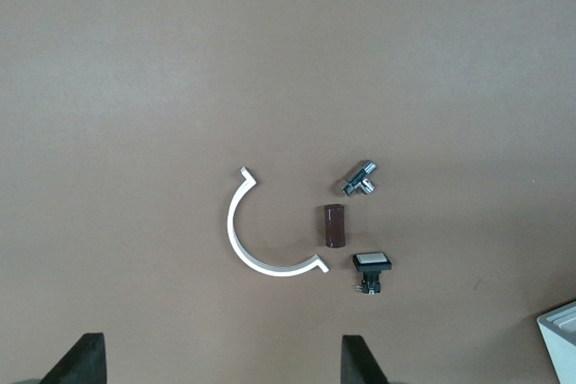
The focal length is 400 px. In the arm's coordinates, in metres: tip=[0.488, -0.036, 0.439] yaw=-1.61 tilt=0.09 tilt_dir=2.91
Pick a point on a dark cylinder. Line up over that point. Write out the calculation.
Dark cylinder: pixel (333, 212)
Going straight down, the gripper lands at: (246, 195)
Offset right in the image ~ 0.125 m
Offset up in the image ~ -0.025 m
Image right, in the arm's axes = (cos(yaw), sin(yaw)) = (cos(-1.61), sin(-1.61)) = (-0.039, -0.999)
Image up, in the arm's axes = (-sin(yaw), cos(yaw)) = (0.999, -0.039)
Move = offset right * image right + offset up * image up = 0.125 * (-0.039, -0.999) + (-0.025) * (0.999, -0.039) = (-0.030, -0.124) m
Goal = tip + move = (0.488, -0.036) + (-0.030, -0.124) = (0.458, -0.160) m
Distance to move = sqrt((-0.030)**2 + (-0.124)**2) = 0.128 m
Lined up before moving (within 0.02 m)? 0.128 >= 0.02, so no
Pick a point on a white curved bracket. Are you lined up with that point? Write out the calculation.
White curved bracket: pixel (314, 261)
Going straight down, the gripper lands at: (246, 195)
Offset right in the image ~ 0.100 m
Offset up in the image ~ -0.100 m
Image right, in the arm's axes = (cos(yaw), sin(yaw)) = (cos(-1.61), sin(-1.61)) = (-0.039, -0.999)
Image up, in the arm's axes = (-sin(yaw), cos(yaw)) = (0.999, -0.039)
Move = offset right * image right + offset up * image up = 0.100 * (-0.039, -0.999) + (-0.100) * (0.999, -0.039) = (-0.104, -0.096) m
Goal = tip + move = (0.488, -0.036) + (-0.104, -0.096) = (0.384, -0.132) m
Distance to move = sqrt((-0.104)**2 + (-0.096)**2) = 0.142 m
Lined up (within 0.02 m)? 0.142 >= 0.02, so no
